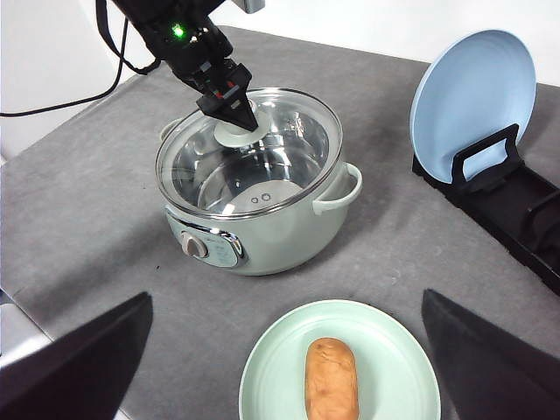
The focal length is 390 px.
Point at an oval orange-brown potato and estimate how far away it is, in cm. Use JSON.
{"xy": [331, 378], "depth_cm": 37.8}
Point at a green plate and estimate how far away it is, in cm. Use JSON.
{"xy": [397, 384], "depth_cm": 41.0}
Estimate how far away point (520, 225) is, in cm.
47.1
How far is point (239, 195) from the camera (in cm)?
60.2
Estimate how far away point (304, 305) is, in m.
0.47
